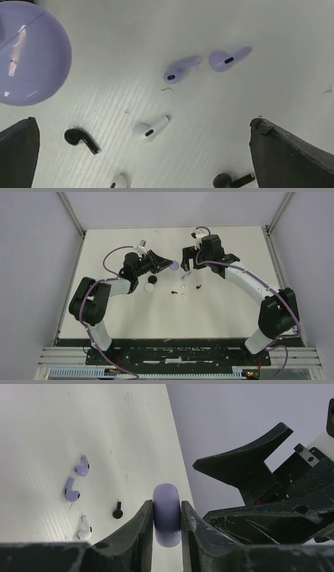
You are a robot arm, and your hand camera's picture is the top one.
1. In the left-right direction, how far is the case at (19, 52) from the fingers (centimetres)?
5.4 cm to the left
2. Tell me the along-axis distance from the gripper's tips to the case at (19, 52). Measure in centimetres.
3.2 cm
